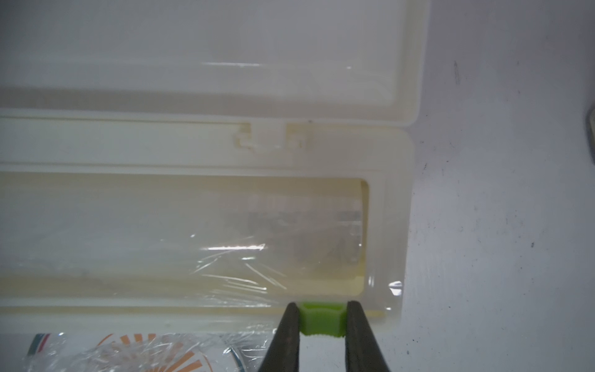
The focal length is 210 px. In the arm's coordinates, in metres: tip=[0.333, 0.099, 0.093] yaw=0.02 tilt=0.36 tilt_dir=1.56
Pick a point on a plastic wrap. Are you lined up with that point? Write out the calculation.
Plastic wrap: at (127, 353)
Going straight down, the gripper lands at: (306, 244)
Error right in the image ≈ -0.155 m
Error up in the image ≈ -0.092 m
Image right, in the arm's axes = (cos(yaw), sin(yaw)) = (cos(0.02), sin(0.02)) = (1.000, 0.020)
Image up, in the arm's axes = (-sin(yaw), cos(yaw)) = (-0.020, 1.000)
Move = error right * image right + error up * image up = -0.155 * (1.000, 0.020) + (-0.092) * (-0.020, 1.000) = (-0.153, -0.095) m
Target = tip + move = (0.333, 0.099) + (-0.153, -0.095) = (0.180, 0.004) m
Distance to move = sqrt((-0.153)^2 + (-0.095)^2) = 0.180 m
Lined up (within 0.02 m)? 0.180 >= 0.02, so no
